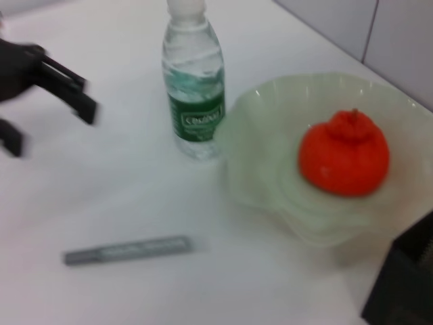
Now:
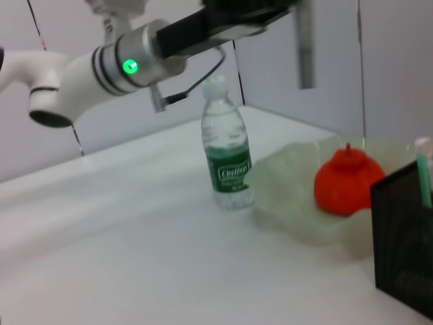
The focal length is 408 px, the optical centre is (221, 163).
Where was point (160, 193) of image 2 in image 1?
[105, 113]
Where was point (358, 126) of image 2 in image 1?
[362, 44]
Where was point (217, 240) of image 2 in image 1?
[174, 206]
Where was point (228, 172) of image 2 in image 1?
[194, 119]
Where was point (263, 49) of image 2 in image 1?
out of view
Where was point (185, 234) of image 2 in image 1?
[134, 191]
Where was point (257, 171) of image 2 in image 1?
[232, 122]
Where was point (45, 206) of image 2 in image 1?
out of view
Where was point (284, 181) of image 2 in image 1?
[263, 128]
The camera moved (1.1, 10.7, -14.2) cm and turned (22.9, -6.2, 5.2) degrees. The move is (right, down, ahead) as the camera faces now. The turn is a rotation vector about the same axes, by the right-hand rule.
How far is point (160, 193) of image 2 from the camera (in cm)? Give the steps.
Match in image 1: (105, 113)
Lens distortion: small
Without the rotation = (105, 113) rotated by (-22.9, 6.2, -5.2) degrees = (152, 288)
Disparity in y = 288 − 193 = 95 px
Pixels from centre = 288 − 163 = 125 px
Depth = (focal length × move down − pixels from centre × move ahead) / disparity = (408 × 10.7 − 125 × (-14.2)) / 95 = (4365.6 − (-1775)) / 95 = 6140.6 / 95 = 64.6 cm
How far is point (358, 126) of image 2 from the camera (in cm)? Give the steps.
Match in image 1: (362, 44)
Lens distortion: small
Without the rotation = (362, 44) rotated by (-22.9, 6.2, -5.2) degrees = (403, 195)
Disparity in y = 195 − 126 = 69 px
Pixels from centre = 195 − 163 = 32 px
Depth = (focal length × move down − pixels from centre × move ahead) / disparity = (408 × 10.7 − 32 × (-14.2)) / 69 = (4365.6 − (-454.4)) / 69 = 4820 / 69 = 69.9 cm
